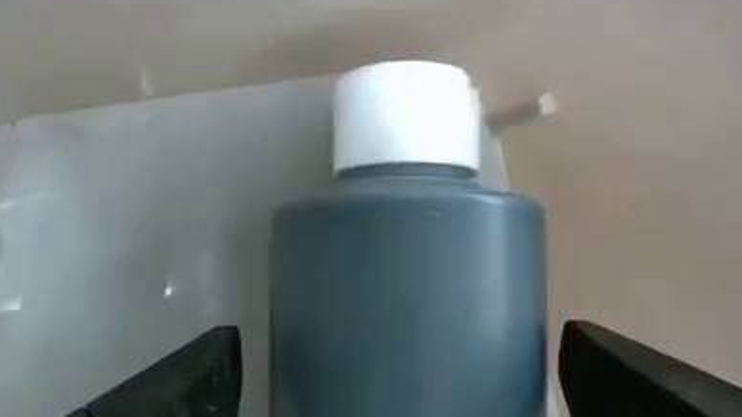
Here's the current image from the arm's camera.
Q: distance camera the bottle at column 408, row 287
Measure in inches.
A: 3 in.
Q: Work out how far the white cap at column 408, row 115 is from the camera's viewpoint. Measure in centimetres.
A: 9 cm.
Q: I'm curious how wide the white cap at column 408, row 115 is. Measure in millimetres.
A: 15 mm.
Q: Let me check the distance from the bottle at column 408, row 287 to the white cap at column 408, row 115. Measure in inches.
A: 1 in.
